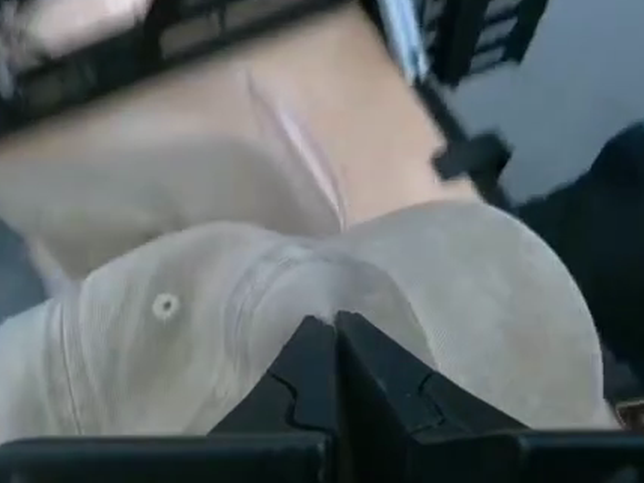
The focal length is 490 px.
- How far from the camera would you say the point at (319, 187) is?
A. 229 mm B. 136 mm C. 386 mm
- C. 386 mm
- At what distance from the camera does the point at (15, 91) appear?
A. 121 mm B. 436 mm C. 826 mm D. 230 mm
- B. 436 mm
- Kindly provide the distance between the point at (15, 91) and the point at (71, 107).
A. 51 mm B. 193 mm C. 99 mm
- A. 51 mm
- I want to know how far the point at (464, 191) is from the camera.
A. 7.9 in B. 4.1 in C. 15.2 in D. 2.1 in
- C. 15.2 in
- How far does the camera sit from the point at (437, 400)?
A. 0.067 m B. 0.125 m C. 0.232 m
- A. 0.067 m
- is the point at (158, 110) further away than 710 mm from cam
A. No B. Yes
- A. No
